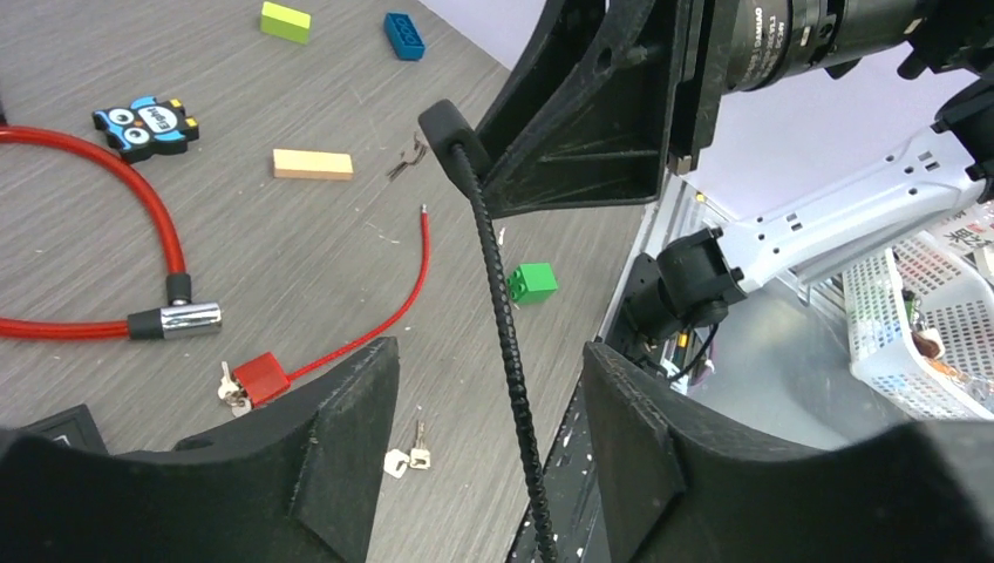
distance, fingertips to the key near (419, 452)	31.2cm
the small red lock block separation from fingertips	30.1cm
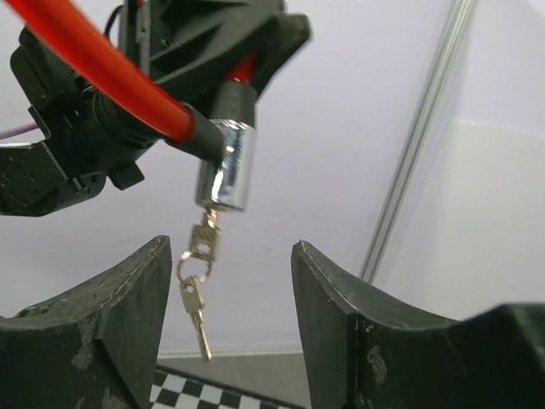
distance, fingertips to the key near (192, 294)	4.6cm
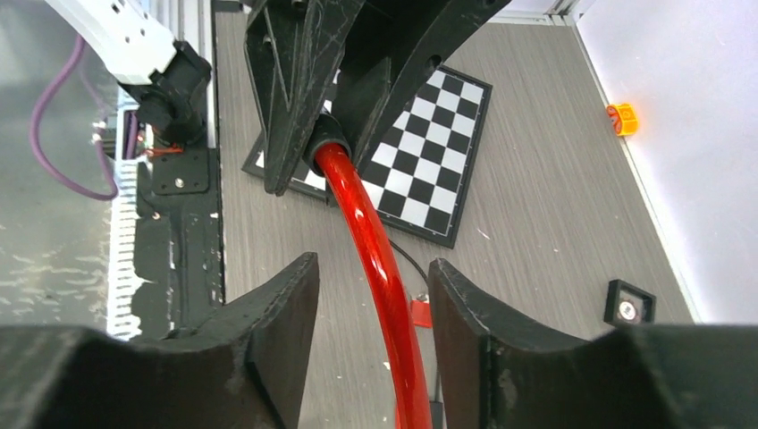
distance, fingertips to the chessboard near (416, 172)	44.4cm
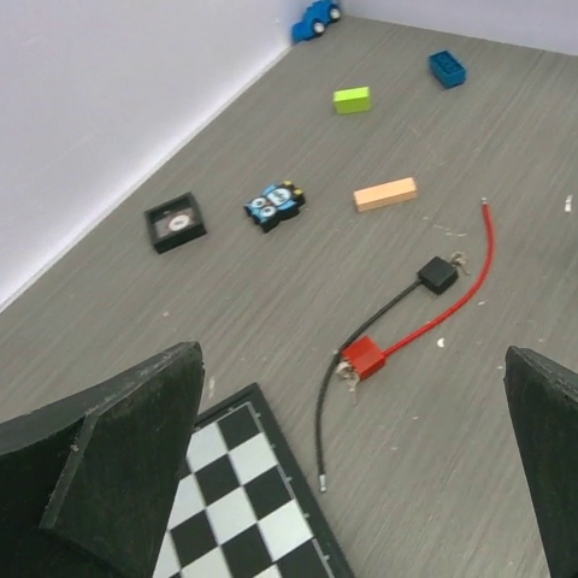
distance, fingertips to the chessboard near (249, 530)	34.8cm
